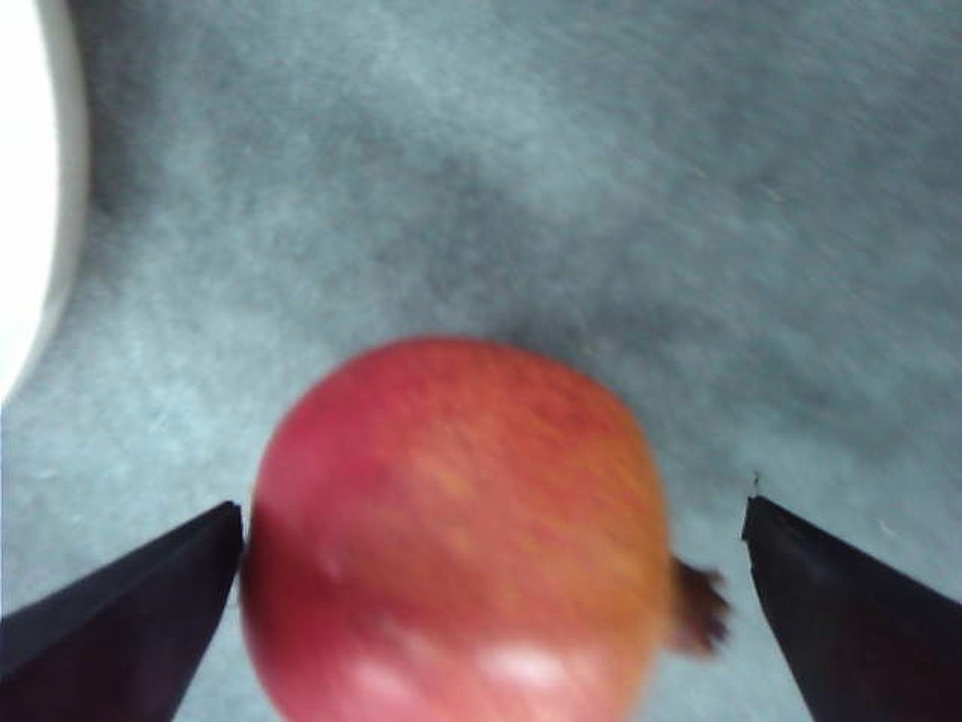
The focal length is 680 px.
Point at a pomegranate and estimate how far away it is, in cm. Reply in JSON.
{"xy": [451, 527], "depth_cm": 9.7}
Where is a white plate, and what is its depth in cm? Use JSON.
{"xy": [30, 181], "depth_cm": 14.9}
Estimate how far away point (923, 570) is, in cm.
14.9
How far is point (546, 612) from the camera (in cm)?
9.4
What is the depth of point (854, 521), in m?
0.149
